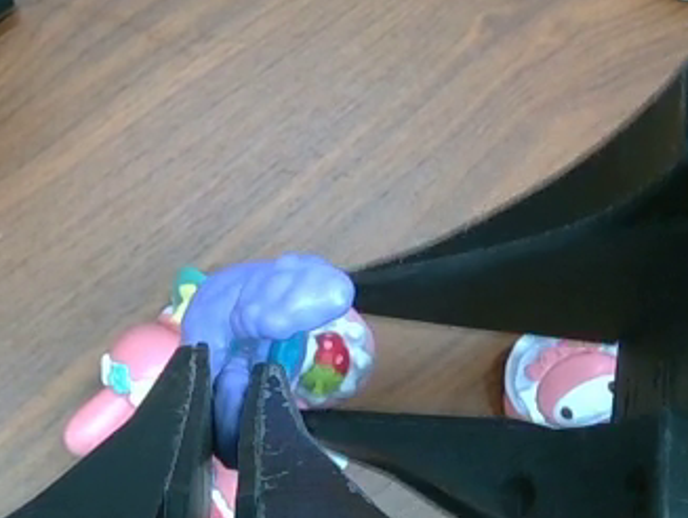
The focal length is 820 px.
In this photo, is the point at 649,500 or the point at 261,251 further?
the point at 261,251

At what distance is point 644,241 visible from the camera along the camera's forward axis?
15.5 cm

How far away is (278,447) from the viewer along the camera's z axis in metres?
0.10

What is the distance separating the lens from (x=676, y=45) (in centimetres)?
38.8

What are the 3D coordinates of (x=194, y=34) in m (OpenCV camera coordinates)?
(-0.063, -0.095, 0.342)

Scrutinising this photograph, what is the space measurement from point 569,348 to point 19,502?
0.21 m

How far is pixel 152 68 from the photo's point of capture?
1.103 feet

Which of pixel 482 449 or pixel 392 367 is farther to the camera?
pixel 392 367

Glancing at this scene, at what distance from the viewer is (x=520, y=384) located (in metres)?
0.32

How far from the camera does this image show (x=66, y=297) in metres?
0.32

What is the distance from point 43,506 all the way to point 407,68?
0.30m

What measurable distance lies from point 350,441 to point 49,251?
178 mm

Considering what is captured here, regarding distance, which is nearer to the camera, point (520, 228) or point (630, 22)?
point (520, 228)

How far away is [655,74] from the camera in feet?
1.26

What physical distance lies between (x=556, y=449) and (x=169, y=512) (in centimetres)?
8.7

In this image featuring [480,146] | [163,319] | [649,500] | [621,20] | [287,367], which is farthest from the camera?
[621,20]

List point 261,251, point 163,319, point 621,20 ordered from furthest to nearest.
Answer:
point 621,20, point 261,251, point 163,319

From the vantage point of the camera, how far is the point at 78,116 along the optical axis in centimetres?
32.7

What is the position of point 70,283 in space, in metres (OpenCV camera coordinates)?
(-0.108, 0.010, 0.317)

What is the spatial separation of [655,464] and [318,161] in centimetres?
24.3

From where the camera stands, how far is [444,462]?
168 millimetres

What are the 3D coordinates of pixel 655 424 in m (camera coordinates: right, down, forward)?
(0.044, 0.023, 0.121)

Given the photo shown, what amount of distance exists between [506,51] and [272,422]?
0.30m
